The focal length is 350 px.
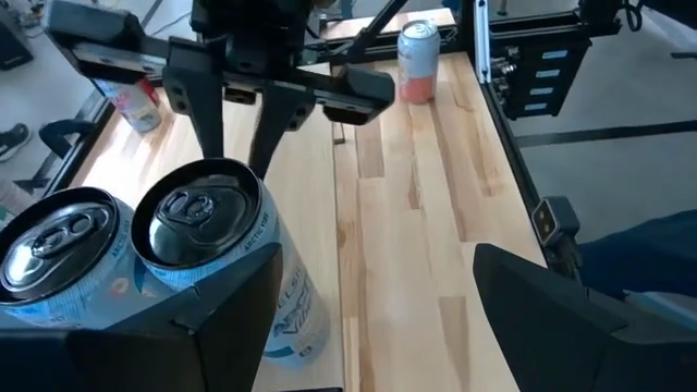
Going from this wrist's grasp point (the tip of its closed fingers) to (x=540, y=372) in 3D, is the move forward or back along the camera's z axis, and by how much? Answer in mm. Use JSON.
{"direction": "back", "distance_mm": 34}

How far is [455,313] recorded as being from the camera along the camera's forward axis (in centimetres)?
39.7

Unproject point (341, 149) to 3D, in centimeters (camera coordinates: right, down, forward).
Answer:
(-1.5, -8.0, 57.5)

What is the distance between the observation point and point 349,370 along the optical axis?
374 millimetres

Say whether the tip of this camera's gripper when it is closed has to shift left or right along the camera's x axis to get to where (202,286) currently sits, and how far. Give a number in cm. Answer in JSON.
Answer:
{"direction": "left", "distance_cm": 4.2}

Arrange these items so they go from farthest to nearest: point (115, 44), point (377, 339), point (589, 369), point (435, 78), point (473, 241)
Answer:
point (435, 78), point (473, 241), point (377, 339), point (115, 44), point (589, 369)

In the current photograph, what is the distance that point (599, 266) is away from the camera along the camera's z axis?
2.787 feet

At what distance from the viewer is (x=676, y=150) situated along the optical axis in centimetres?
150.2

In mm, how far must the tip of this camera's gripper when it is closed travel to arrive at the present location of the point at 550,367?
51

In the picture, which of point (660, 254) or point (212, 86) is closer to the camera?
point (212, 86)

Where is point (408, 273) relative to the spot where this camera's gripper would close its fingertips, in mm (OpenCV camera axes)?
(61, 73, 323)

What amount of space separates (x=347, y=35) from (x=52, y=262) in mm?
750

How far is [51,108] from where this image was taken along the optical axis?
2.390 meters

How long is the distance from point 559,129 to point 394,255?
5.179 ft

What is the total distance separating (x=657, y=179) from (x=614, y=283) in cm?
89.9

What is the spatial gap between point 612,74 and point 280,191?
2190 millimetres

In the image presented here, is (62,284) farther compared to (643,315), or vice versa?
(62,284)

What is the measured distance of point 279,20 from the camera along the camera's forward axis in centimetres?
19.2

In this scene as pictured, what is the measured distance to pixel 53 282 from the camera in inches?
5.12

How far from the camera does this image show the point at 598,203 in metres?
1.395

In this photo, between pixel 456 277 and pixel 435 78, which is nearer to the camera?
pixel 456 277

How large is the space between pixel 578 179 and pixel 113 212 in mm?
1703

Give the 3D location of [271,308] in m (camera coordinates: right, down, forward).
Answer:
(-0.021, 0.030, 0.095)

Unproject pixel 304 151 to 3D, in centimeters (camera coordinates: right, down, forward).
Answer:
(-4.9, -5.0, 37.5)

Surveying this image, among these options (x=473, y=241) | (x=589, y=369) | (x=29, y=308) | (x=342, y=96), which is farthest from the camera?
(x=473, y=241)

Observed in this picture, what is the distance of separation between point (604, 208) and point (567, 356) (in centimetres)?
162.5

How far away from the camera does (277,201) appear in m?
0.338
